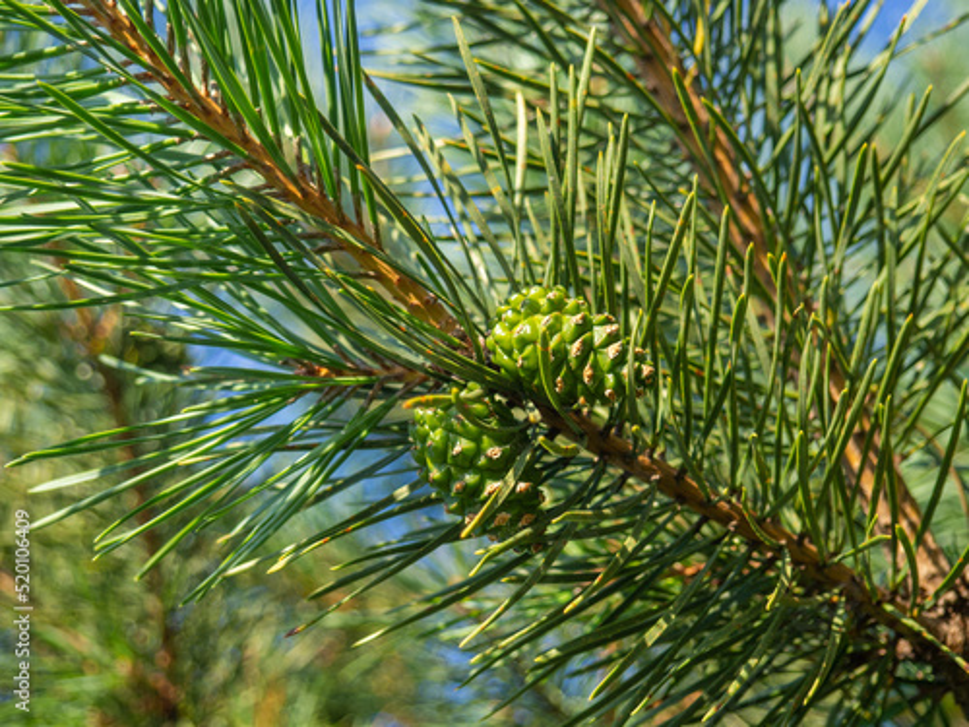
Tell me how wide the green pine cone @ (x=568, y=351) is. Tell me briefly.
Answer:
Something like 0.022 meters.
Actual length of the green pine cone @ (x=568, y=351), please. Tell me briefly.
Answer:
Approximately 0.037 meters.
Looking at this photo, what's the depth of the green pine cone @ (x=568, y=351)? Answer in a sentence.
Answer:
Its depth is about 0.313 meters.
